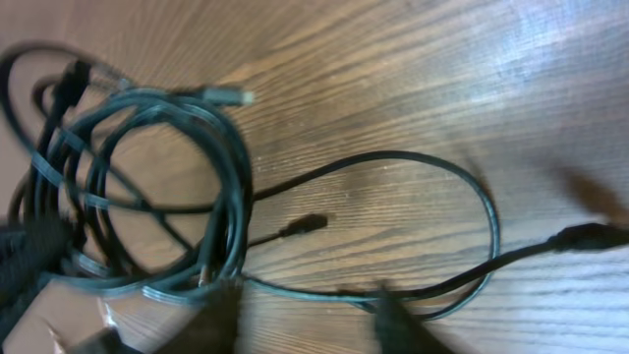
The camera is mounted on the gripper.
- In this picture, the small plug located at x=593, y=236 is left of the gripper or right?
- Pretty sure it's right.
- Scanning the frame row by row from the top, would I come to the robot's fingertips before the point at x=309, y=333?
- Yes.
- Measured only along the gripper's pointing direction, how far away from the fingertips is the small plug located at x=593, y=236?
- 2.7 inches ahead.
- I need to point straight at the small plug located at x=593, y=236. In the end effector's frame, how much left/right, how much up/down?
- Shift 5.9 inches right and 1.1 inches down.
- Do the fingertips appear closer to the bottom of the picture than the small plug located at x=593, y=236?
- Yes.
